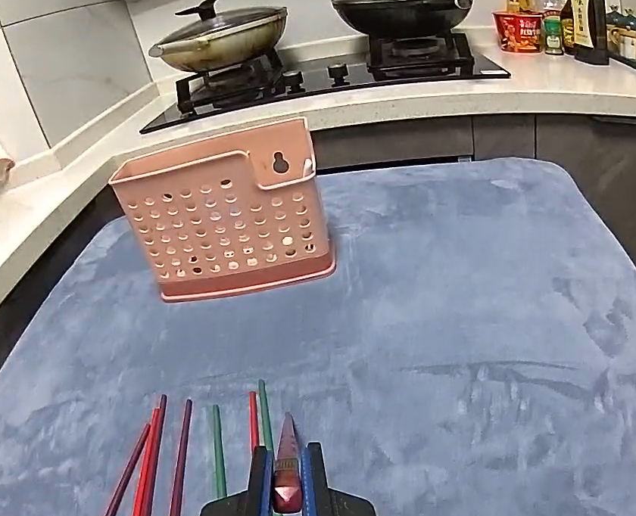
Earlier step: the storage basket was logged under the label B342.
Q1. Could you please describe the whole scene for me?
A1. This is a kitchen, with a pink perforated basket standing on a blue-grey cloth-like surface and several thin red, green and purple sticks lying near the gripper. Behind it, a light countertop holds a black stove with two pans on it. Some bottles and a red container stand at the upper right.

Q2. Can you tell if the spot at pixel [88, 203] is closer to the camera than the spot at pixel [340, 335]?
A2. No.

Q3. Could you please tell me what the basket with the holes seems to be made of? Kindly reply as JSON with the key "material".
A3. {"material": "plastic"}

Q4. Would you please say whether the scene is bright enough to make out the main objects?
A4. Yes, the scene is lit well enough for the main objects to be seen clearly.

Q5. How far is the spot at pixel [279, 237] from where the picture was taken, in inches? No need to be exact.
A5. 17

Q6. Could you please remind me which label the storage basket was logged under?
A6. It was B342.

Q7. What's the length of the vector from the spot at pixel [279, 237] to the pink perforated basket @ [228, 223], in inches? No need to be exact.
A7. 2

